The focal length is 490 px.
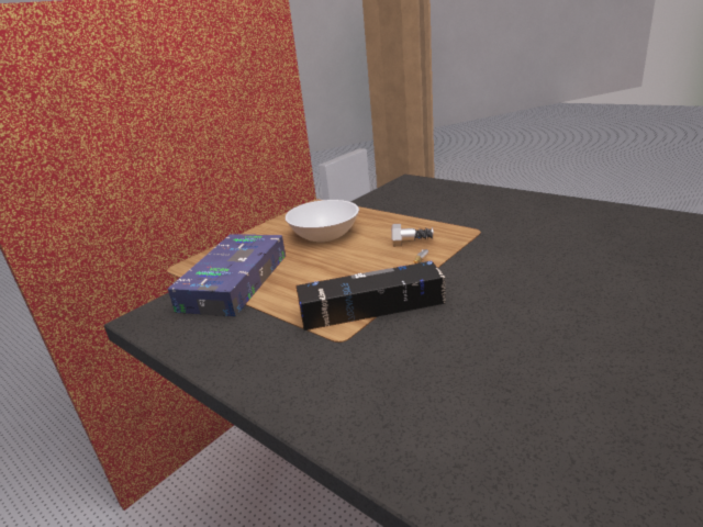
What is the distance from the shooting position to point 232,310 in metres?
0.635

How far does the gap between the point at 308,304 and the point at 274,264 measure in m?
0.185

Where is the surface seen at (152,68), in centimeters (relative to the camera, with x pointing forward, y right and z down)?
(94.4, -38.2, -37.4)

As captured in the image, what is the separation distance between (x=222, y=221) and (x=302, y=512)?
67.3cm

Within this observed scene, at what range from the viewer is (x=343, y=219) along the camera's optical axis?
868 millimetres

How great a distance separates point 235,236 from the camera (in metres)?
0.783

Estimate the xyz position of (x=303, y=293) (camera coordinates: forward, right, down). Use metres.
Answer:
(0.596, -0.058, 0.037)

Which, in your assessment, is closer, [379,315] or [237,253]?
[379,315]

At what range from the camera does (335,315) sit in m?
0.593

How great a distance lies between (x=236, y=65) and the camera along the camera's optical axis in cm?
108.4

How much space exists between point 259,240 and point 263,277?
0.073 metres

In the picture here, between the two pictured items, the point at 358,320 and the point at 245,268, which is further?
the point at 245,268

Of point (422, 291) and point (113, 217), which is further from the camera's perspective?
point (113, 217)

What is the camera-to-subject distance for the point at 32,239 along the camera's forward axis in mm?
852

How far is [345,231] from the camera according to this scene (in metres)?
0.809

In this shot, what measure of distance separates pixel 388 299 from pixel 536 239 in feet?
0.980

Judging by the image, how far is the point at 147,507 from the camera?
112.0 cm

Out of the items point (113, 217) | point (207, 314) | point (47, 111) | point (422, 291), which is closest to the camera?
point (422, 291)

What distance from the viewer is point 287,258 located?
2.563ft

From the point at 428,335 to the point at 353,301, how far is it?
98 millimetres

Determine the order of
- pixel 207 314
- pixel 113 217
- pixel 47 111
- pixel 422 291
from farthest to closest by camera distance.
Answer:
pixel 113 217, pixel 47 111, pixel 207 314, pixel 422 291

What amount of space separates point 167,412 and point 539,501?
982 mm

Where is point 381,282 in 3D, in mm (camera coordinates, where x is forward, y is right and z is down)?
(601, 37, 23)
